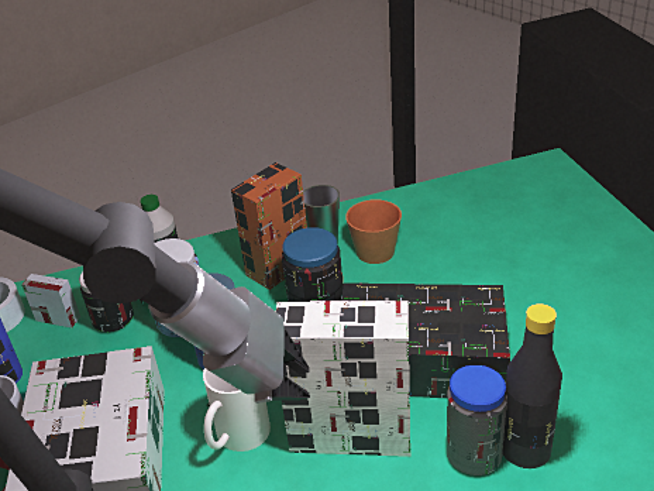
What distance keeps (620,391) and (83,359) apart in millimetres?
721

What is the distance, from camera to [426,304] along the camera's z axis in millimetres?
1156

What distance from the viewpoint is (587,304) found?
1.26 m

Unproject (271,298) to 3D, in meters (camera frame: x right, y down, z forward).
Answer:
(-0.090, 0.086, 1.313)

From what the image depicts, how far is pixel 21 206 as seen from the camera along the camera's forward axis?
578mm

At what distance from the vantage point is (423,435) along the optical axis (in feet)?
3.55

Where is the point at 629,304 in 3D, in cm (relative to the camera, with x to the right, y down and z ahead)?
(43.8, 8.6, 125.1)

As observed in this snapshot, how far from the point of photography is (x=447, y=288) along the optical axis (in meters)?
1.18

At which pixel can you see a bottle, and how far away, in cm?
[533,392], 95.0 cm

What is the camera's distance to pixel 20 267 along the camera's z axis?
275.0 cm

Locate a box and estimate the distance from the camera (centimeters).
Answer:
[268, 220], 125.9 centimeters

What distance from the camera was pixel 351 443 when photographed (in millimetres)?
1048

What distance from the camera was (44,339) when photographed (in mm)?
1272
